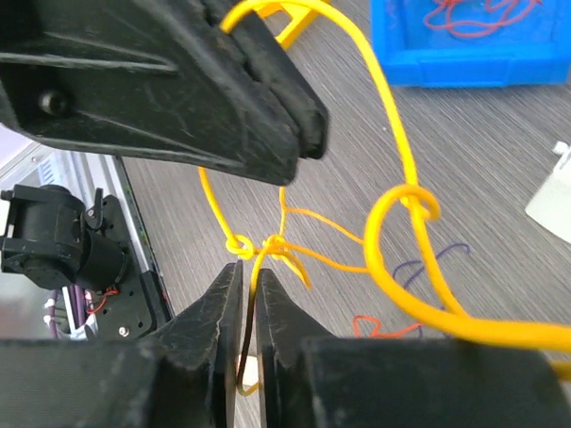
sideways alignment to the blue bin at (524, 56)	Right 0.213 m.
